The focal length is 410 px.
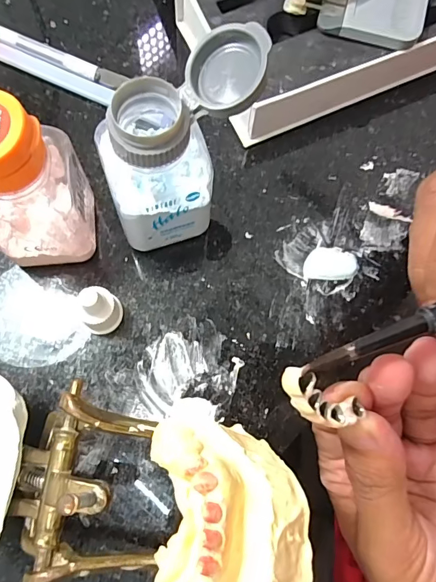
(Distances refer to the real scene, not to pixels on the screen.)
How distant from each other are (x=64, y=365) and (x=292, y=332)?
0.350 ft

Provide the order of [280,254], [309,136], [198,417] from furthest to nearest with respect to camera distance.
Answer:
[309,136], [280,254], [198,417]

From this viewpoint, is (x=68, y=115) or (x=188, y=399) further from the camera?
(x=68, y=115)

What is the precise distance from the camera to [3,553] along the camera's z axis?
0.515 ft

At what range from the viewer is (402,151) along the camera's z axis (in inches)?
9.06

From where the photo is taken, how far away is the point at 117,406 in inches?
7.04

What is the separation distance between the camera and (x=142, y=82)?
0.15 meters

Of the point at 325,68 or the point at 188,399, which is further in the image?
the point at 325,68

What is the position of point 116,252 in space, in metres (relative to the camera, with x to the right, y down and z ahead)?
(-0.050, -0.018, 0.202)

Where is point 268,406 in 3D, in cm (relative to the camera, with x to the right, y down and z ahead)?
(2.2, 5.2, 18.3)

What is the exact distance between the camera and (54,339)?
18.7cm

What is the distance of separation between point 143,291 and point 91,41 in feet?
0.49

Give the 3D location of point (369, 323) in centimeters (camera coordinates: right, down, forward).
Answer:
(7.1, 1.6, 19.8)

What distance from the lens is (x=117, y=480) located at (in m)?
0.17

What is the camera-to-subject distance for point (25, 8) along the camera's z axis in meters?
0.25

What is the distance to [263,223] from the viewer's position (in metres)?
0.21

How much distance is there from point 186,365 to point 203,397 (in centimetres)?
1.7

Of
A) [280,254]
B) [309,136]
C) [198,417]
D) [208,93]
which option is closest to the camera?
[208,93]

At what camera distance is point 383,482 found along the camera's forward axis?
0.14 metres

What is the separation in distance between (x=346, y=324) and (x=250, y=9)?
0.17 meters

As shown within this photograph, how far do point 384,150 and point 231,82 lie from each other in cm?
11.2

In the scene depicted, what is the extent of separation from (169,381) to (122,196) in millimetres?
83

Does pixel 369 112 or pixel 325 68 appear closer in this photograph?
pixel 325 68
